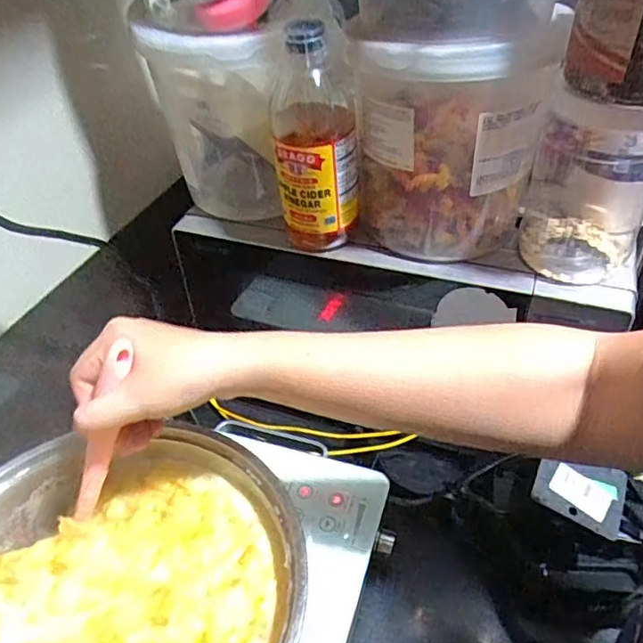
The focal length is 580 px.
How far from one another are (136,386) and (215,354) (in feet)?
0.169

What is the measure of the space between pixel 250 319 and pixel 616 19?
0.532 meters

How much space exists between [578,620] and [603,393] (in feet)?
0.951

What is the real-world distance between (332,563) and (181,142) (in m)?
0.414

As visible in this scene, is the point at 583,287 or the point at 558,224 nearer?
the point at 583,287

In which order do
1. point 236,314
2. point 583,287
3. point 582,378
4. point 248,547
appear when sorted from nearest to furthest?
point 582,378, point 248,547, point 583,287, point 236,314

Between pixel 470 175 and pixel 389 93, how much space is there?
0.091m

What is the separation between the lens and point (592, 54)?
360 millimetres

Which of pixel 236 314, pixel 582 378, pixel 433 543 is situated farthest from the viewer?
pixel 236 314

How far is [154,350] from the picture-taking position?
0.370 meters

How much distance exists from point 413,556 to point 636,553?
0.202 metres

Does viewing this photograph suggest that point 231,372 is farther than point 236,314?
No

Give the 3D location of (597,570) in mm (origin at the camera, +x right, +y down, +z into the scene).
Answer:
(253, 228, 524)

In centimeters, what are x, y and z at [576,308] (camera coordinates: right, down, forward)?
(20.8, -1.0, 46.9)

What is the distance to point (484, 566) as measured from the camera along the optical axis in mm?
558

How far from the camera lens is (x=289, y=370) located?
1.172 feet

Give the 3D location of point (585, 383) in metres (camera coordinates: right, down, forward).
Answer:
(0.154, 0.036, 0.336)

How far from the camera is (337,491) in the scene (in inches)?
22.22

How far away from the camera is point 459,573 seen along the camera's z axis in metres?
0.559

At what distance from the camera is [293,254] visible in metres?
0.547

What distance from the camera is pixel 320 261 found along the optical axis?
54.0 centimetres

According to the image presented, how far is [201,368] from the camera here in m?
0.361

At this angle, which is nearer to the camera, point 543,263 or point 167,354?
point 167,354
